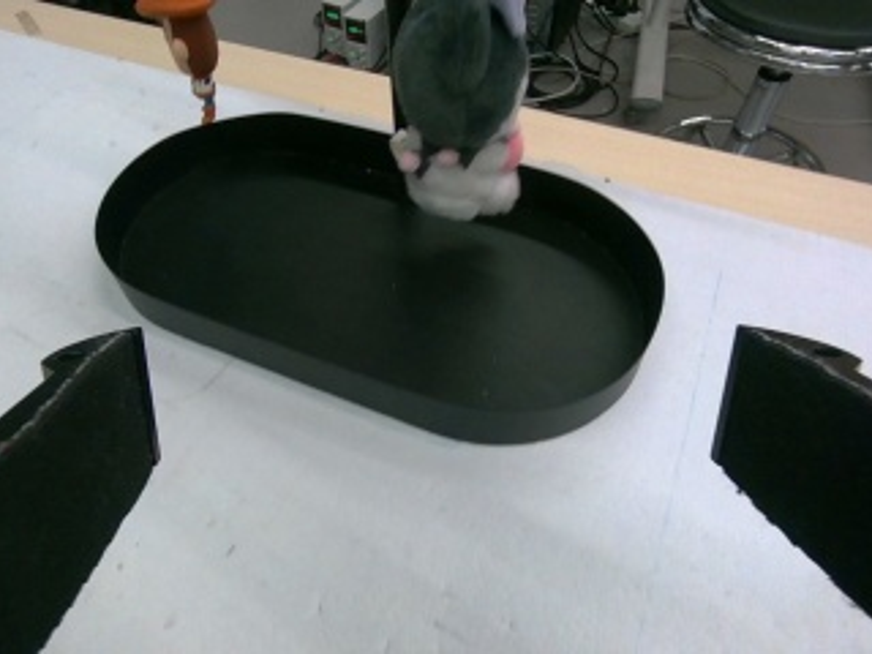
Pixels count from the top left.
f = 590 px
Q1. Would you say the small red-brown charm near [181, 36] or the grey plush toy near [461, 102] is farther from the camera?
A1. The small red-brown charm.

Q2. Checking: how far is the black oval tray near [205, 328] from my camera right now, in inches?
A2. 11.1 inches.

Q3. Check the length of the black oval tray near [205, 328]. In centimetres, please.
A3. 29.4 centimetres.

